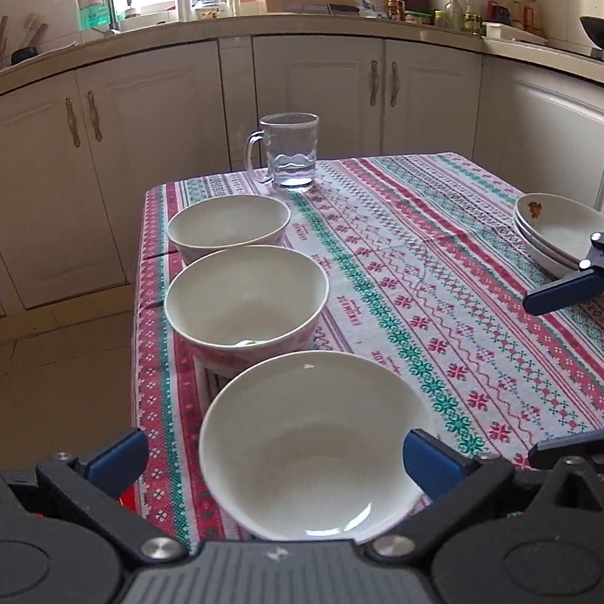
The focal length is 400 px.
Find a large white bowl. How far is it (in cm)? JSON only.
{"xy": [209, 226], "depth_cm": 37.6}
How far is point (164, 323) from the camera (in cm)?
32.4
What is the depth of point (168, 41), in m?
0.726
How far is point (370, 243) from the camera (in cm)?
39.8
